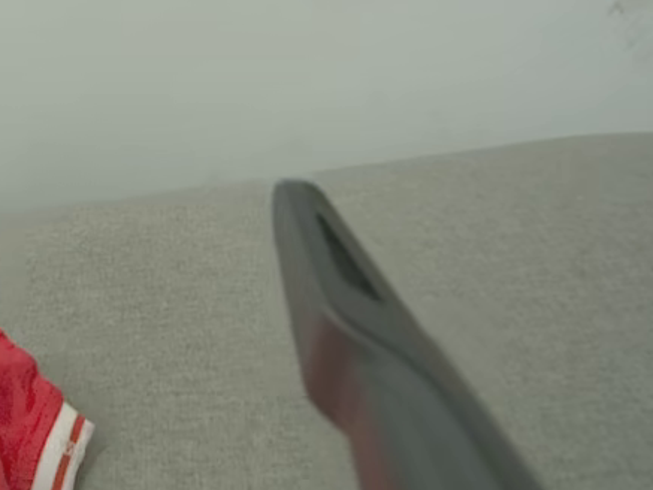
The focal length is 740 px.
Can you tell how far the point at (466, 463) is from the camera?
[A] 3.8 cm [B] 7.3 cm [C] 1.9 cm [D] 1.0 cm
B
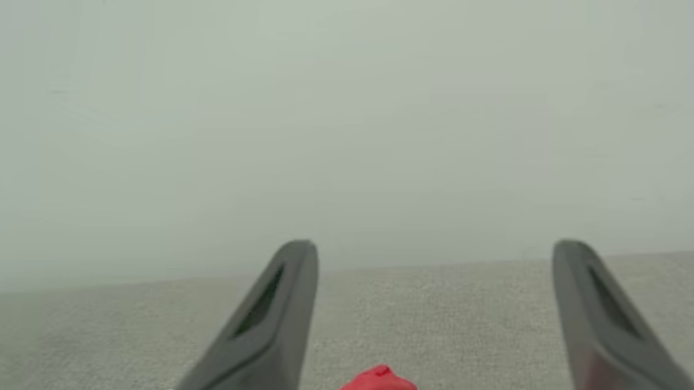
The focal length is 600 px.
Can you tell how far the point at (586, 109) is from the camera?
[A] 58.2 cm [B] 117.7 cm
A
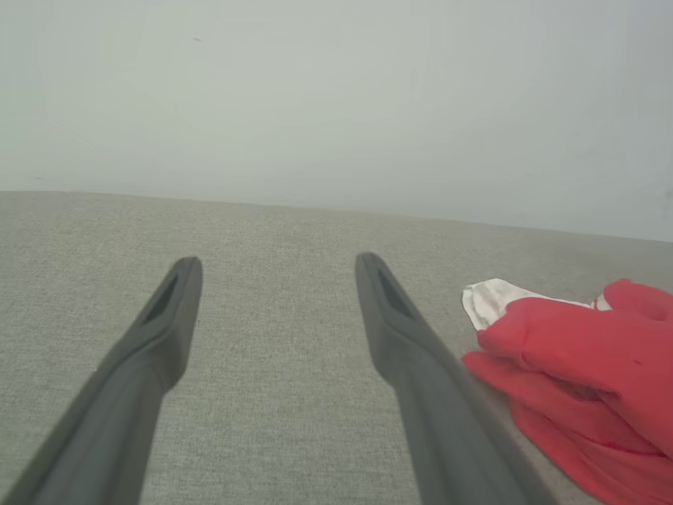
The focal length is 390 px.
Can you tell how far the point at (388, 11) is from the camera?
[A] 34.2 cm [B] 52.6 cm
B
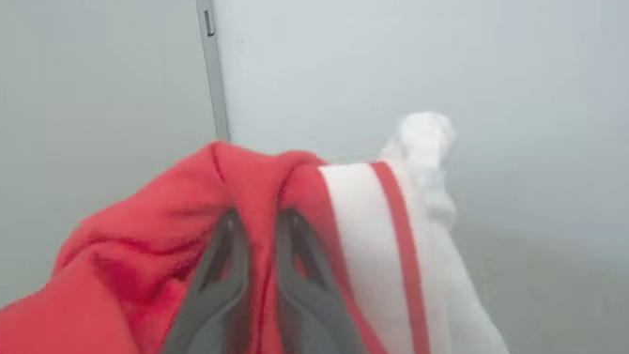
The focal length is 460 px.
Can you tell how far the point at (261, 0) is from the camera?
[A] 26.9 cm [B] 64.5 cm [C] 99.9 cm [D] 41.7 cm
B
